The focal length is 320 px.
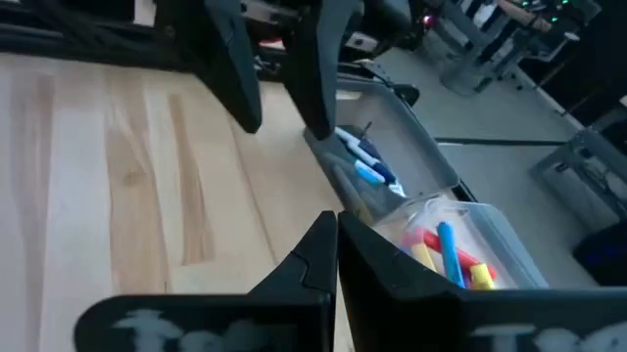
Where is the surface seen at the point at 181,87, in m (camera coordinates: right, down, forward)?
(-0.174, -0.118, 0.427)

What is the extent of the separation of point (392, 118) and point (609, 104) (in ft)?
13.663

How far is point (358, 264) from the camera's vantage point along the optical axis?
8.3 centimetres

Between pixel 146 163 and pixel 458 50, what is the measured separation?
3875 millimetres

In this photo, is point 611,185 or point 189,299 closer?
point 189,299

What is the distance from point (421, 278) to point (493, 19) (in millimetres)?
3915

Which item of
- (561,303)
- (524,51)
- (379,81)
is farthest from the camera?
(524,51)

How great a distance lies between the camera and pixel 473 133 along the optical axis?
283.8cm

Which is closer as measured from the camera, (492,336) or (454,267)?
(492,336)

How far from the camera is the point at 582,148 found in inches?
94.81

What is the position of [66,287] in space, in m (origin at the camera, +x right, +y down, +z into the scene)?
(-0.185, 0.085, 0.239)

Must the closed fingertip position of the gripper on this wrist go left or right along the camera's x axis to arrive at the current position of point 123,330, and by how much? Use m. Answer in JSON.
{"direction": "left", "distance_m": 0.032}

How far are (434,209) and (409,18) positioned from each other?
25.3cm

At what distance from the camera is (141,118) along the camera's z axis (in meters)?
0.366

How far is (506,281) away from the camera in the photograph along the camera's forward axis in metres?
0.457

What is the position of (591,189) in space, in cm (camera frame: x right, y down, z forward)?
(250.0, 12.5, 283.4)

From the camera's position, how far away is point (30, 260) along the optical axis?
240 millimetres

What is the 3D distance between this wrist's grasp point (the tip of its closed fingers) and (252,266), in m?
0.224

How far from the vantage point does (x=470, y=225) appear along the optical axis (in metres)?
0.504

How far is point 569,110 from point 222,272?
458.1 cm

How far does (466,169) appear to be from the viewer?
2381 millimetres

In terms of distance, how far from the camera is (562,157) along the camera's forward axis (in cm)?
260.8

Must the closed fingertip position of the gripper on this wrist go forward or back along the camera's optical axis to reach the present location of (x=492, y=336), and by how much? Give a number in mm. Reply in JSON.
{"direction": "back", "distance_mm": 72}

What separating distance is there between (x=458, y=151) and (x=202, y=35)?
2.658 metres

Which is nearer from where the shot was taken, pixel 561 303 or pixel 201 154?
pixel 561 303

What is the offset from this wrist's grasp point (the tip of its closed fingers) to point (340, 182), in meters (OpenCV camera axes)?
(0.026, -0.009, 0.305)

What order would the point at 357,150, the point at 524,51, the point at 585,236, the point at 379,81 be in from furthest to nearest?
1. the point at 524,51
2. the point at 585,236
3. the point at 379,81
4. the point at 357,150
